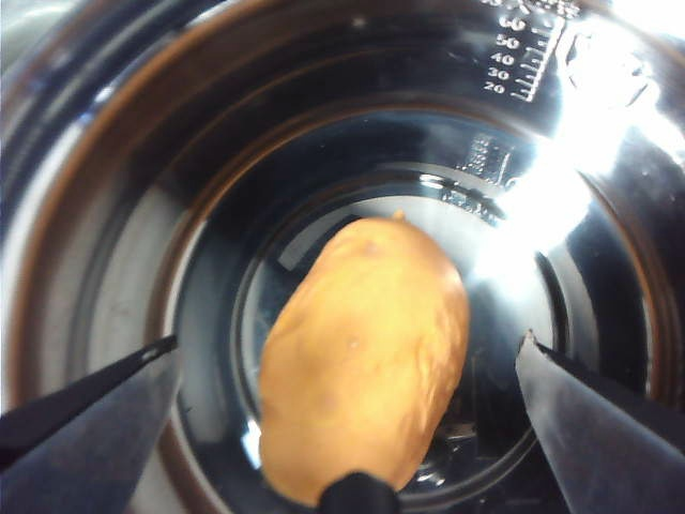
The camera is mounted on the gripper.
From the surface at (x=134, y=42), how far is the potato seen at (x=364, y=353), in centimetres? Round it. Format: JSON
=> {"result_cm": 11}
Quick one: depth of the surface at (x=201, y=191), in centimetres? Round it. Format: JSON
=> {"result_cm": 18}
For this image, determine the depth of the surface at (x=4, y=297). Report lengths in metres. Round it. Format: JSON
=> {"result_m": 0.13}
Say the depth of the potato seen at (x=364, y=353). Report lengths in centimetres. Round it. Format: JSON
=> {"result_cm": 13}
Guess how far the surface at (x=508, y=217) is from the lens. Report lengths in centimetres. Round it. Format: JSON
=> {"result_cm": 20}
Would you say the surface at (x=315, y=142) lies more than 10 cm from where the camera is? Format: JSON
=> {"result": true}
